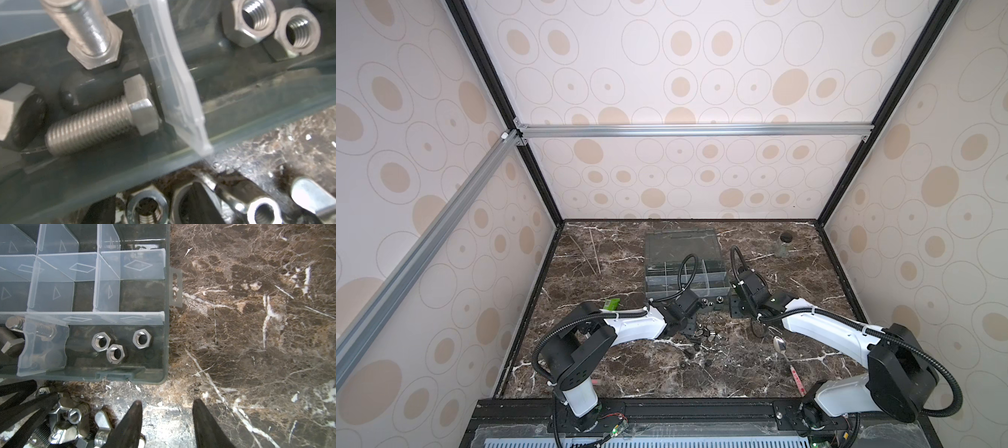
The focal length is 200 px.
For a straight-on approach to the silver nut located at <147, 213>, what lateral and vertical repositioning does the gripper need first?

0.0 inches left, 0.5 inches down.

